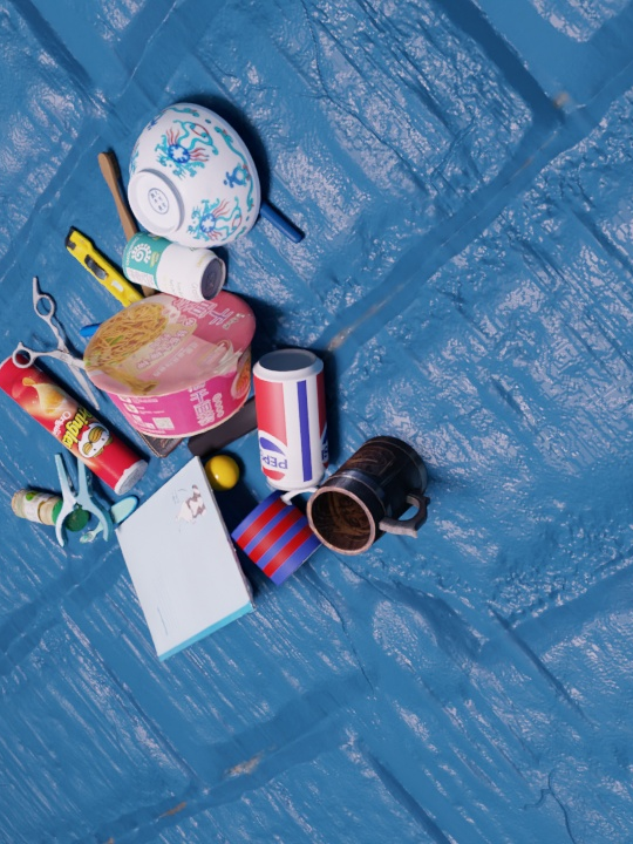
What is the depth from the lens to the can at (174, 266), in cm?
111.0
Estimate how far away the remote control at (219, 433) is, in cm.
118.9
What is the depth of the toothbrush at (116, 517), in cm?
137.7
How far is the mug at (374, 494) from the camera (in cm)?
104.7
